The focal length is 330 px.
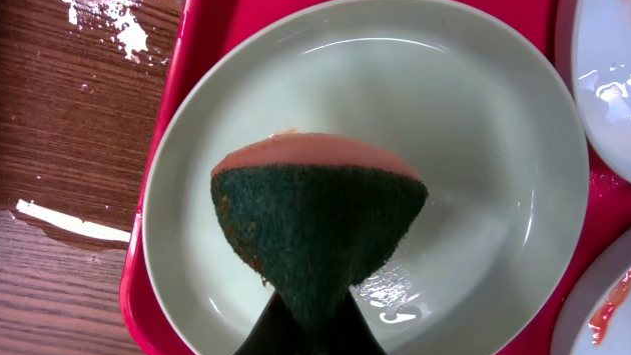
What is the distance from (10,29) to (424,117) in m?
0.159

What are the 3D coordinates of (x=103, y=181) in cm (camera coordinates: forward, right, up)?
(13.4, -8.8, -0.2)

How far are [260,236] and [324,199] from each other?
0.016 meters

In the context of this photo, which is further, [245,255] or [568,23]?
[568,23]

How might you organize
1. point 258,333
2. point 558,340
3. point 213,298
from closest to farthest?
point 258,333 → point 213,298 → point 558,340

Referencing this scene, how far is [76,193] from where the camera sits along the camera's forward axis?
0.135 m

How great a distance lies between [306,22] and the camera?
11.7cm

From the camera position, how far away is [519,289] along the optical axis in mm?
163

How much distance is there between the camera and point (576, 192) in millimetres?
141

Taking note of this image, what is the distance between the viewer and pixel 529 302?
0.159 m

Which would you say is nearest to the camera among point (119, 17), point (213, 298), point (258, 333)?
point (258, 333)

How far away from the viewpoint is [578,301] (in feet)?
0.573

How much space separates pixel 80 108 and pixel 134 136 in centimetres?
2.2

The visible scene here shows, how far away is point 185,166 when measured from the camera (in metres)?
0.131

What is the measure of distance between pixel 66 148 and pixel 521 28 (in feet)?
0.630

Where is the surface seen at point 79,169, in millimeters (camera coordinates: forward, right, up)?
(132, -97, 3)

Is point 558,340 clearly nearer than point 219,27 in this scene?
No

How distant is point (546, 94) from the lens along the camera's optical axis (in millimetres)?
131

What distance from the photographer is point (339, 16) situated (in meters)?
0.118

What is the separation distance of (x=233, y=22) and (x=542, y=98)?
12.7cm

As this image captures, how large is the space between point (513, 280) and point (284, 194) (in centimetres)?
15.3

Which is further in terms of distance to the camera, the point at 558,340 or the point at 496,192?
the point at 558,340

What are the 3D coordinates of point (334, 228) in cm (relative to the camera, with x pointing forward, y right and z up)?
(6.8, 0.4, -1.1)
